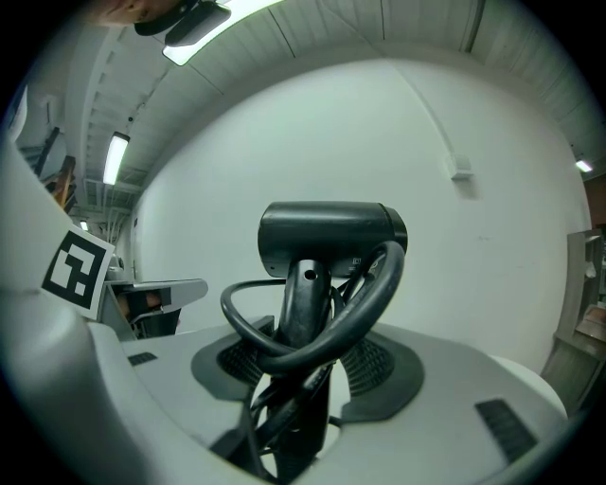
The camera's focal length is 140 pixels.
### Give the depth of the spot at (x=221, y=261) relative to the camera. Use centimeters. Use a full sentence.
From where the picture was taken, the spot at (x=221, y=261) is about 67 cm away.

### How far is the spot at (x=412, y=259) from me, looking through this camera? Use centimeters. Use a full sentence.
The picture puts the spot at (x=412, y=259) at a depth of 40 cm.

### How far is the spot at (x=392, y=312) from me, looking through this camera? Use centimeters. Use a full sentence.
The camera is separated from the spot at (x=392, y=312) by 41 cm.

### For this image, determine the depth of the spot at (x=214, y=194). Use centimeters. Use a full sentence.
Judging by eye, the spot at (x=214, y=194) is 72 cm from the camera.

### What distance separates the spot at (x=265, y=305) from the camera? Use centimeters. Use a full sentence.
The spot at (x=265, y=305) has a depth from the camera of 58 cm.

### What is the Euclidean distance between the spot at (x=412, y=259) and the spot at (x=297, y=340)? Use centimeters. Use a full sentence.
The real-world distance between the spot at (x=412, y=259) and the spot at (x=297, y=340) is approximately 48 cm.

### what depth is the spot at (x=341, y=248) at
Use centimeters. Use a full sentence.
The distance from the camera to the spot at (x=341, y=248) comes out to 10 cm.

